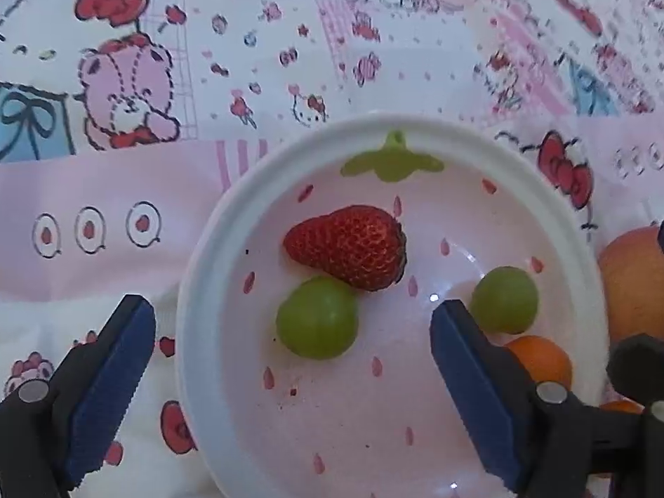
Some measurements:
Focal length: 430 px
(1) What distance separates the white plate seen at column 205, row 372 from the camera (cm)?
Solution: Approximately 14.3 cm.
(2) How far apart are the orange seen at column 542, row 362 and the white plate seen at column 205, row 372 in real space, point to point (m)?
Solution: Approximately 0.135 m.
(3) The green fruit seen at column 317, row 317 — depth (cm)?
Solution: Approximately 15.5 cm.
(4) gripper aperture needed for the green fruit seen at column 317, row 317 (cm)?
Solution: Approximately 3.2 cm.
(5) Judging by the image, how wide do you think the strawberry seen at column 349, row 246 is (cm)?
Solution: Approximately 3.1 cm.
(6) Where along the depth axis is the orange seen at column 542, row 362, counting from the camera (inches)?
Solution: Approximately 5.8 in.
